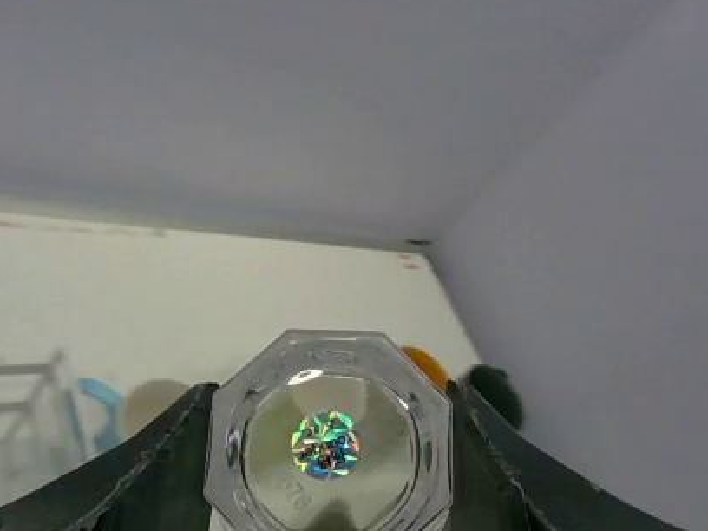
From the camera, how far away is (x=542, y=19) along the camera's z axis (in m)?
0.774

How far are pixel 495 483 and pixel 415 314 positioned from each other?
848 mm

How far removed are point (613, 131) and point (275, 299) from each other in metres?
0.497

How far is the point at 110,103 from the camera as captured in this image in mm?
635

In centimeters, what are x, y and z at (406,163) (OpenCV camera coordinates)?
(7.0, -13.1, 89.7)

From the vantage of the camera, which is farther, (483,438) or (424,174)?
(424,174)

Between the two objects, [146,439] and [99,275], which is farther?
[99,275]

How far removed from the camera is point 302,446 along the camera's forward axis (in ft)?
0.403

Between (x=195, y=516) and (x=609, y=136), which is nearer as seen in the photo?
(x=195, y=516)

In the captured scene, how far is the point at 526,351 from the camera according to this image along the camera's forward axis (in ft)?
3.166

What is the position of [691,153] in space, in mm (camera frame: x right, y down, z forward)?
(411, -136, 822)

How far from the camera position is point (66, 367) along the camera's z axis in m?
0.575

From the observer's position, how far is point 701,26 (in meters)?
0.825

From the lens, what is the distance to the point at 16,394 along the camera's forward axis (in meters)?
0.536

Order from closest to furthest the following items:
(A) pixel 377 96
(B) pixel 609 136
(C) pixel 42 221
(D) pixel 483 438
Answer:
(D) pixel 483 438 < (C) pixel 42 221 < (A) pixel 377 96 < (B) pixel 609 136

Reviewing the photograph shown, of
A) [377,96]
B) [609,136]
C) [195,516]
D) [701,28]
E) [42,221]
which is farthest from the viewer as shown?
[609,136]

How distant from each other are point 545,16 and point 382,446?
2.458ft

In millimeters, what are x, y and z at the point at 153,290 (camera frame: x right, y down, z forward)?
(-202, 26, 687)

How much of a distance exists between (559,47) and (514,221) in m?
0.262

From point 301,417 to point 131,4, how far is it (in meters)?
0.529

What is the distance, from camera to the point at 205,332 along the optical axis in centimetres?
69.4

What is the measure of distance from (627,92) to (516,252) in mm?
259

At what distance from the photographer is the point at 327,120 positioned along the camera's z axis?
77.0 centimetres
